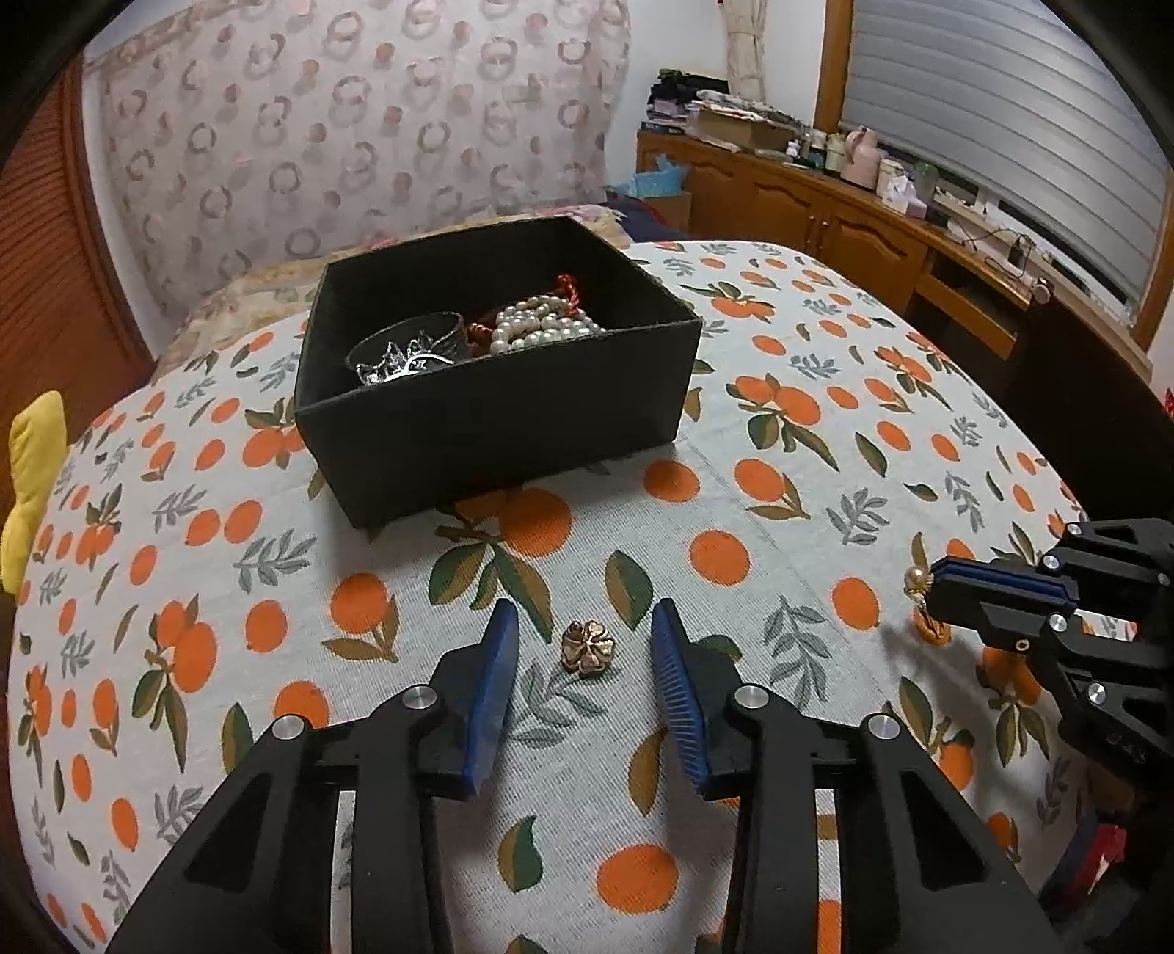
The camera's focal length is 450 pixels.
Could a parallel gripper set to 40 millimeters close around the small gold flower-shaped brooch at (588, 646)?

Yes.

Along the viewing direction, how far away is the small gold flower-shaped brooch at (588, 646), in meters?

0.122 meters or so.

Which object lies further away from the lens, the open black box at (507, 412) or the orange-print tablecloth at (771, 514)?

The orange-print tablecloth is more distant.

